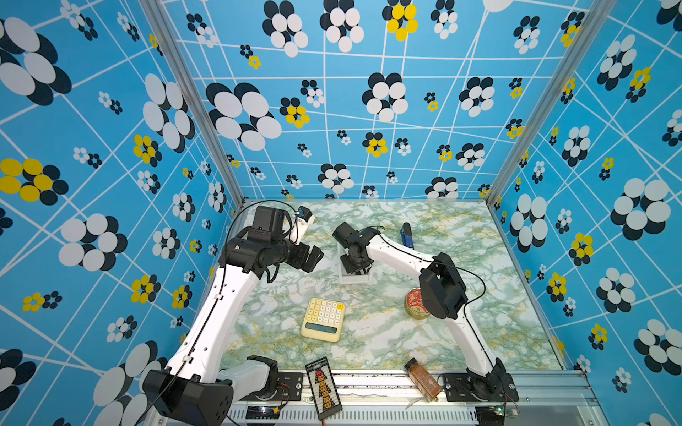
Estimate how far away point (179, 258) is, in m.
0.84
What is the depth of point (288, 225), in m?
1.14
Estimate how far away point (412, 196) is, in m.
1.26
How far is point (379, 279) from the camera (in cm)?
97.0
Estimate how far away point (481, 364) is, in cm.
62.7
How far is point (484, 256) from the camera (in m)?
1.03
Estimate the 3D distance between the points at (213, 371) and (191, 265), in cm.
62.7
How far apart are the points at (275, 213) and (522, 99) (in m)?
0.92
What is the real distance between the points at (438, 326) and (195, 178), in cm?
97.3
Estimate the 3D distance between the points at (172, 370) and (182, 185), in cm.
66.6
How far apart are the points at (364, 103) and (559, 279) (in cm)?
88.3
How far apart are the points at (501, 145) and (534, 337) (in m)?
0.70
